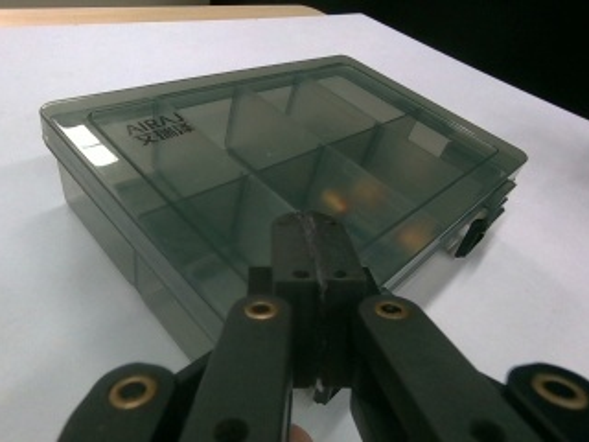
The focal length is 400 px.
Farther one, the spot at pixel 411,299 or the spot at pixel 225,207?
The spot at pixel 411,299
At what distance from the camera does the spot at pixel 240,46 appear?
36.4 centimeters
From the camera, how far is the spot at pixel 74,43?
28.9 centimeters
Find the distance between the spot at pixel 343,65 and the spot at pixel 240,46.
14.0 centimeters
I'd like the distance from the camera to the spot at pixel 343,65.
26.6 centimeters
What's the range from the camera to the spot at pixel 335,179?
17.2 centimeters
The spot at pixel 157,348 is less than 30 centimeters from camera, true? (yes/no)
Yes
